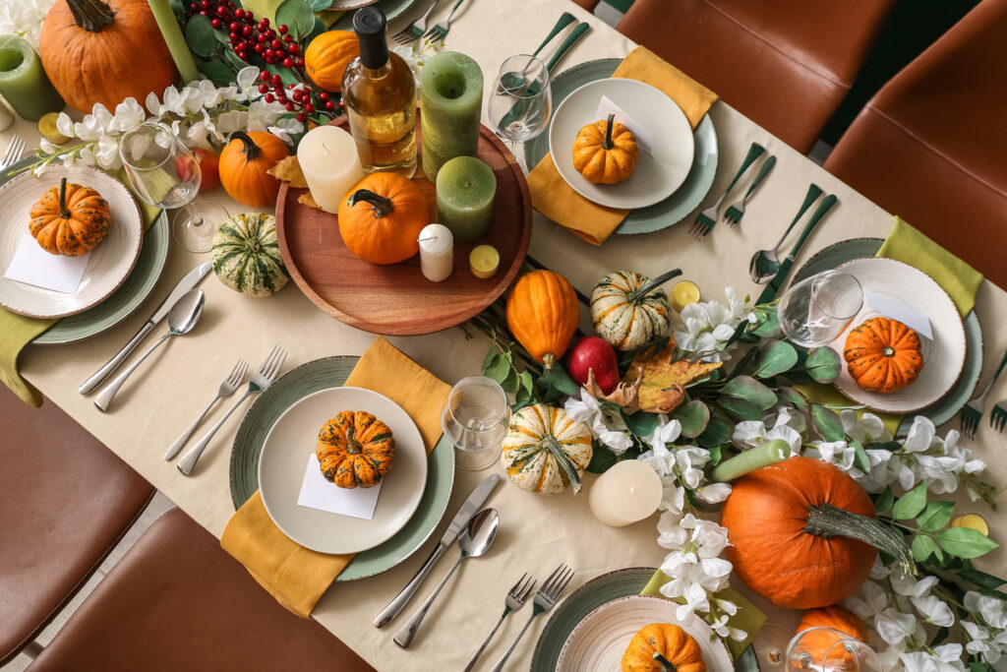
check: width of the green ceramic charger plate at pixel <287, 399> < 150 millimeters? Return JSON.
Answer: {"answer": false}
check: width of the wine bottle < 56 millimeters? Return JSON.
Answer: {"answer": false}
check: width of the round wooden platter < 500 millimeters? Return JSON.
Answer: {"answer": true}
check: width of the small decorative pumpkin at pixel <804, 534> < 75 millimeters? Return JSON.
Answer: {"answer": false}
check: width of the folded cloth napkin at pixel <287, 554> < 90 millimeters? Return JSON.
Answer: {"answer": false}
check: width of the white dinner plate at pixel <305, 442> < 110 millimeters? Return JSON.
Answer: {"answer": false}
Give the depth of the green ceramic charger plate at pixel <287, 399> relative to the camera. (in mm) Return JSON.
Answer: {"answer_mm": 1059}
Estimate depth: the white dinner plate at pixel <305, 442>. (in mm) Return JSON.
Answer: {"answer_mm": 1032}
